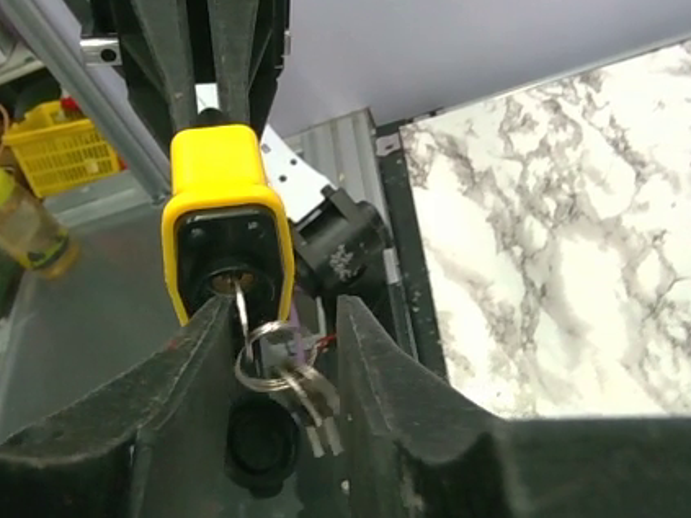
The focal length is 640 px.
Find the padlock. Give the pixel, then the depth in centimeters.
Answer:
(227, 214), 13.9 centimeters

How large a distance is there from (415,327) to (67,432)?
567 millimetres

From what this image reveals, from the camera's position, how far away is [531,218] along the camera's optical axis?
0.660 meters

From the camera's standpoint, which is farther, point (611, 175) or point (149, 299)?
point (149, 299)

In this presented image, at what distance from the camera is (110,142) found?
774 mm

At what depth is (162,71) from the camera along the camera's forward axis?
18.3 cm

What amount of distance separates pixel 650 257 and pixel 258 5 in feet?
1.649

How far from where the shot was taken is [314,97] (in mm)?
816

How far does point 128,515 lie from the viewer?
0.064 meters

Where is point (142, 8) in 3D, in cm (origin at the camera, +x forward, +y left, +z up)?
(18.0, 5.9, 7.3)

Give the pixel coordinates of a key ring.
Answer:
(278, 371)

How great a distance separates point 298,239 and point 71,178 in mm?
1574

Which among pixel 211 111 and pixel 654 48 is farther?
pixel 654 48

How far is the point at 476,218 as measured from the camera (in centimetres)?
68.2

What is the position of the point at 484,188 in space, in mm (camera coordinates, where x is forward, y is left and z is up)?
(702, -150, 77)

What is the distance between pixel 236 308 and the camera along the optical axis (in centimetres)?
15.0

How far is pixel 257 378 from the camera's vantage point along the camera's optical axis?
152 mm

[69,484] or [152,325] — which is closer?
[69,484]

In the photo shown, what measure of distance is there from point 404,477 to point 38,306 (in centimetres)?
85.6
